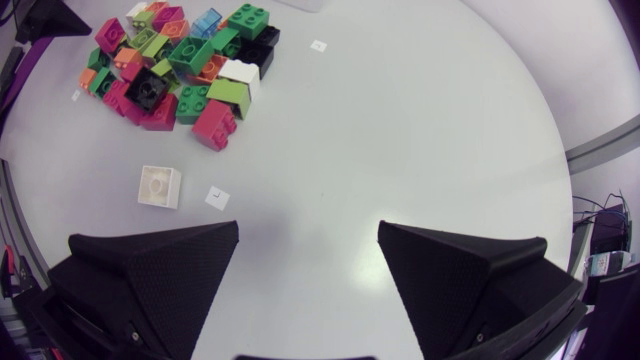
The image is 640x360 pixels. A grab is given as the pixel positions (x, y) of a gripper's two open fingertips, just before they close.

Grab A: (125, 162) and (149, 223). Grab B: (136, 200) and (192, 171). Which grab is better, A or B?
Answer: B

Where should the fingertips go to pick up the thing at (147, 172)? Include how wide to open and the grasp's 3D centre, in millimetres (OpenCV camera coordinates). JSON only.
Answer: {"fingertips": [[139, 185], [190, 192]], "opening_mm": 55, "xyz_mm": [-128, 18, 166]}

